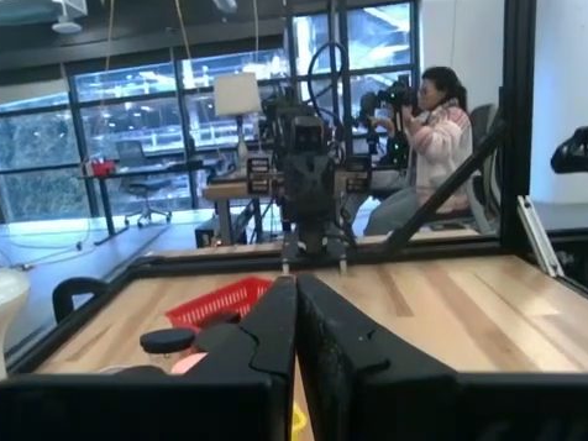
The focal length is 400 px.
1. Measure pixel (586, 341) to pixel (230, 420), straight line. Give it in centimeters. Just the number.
55.4
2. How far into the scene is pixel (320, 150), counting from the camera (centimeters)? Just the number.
61.4
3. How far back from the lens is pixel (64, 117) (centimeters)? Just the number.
415.2
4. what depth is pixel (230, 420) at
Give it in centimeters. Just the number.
3.5
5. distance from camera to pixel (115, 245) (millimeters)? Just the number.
4133
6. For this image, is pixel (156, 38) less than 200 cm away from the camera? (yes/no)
no
